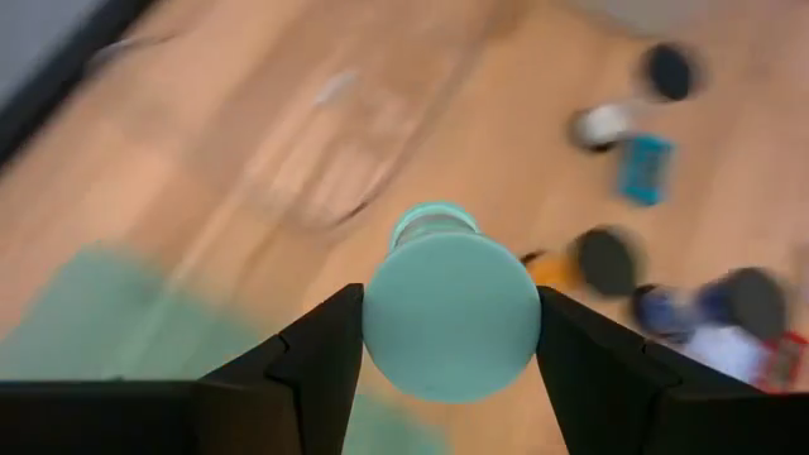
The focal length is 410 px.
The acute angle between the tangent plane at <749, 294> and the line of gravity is 87 degrees.
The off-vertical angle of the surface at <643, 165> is 76 degrees.
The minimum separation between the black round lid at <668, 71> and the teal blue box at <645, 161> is 2 inches.
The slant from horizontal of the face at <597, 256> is 2 degrees.
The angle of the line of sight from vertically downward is 17 degrees.
